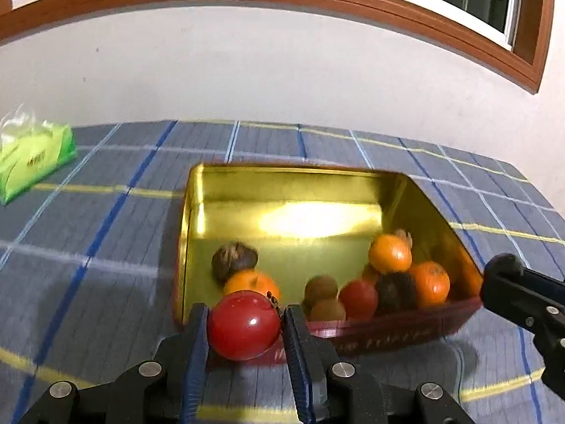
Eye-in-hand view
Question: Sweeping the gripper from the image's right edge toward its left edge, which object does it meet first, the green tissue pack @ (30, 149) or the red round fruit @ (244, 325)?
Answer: the red round fruit

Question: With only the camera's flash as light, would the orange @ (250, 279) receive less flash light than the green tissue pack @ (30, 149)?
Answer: no

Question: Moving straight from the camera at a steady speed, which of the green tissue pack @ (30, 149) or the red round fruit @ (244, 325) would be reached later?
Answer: the green tissue pack

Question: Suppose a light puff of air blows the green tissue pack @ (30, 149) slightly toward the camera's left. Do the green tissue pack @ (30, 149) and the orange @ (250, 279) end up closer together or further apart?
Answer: further apart

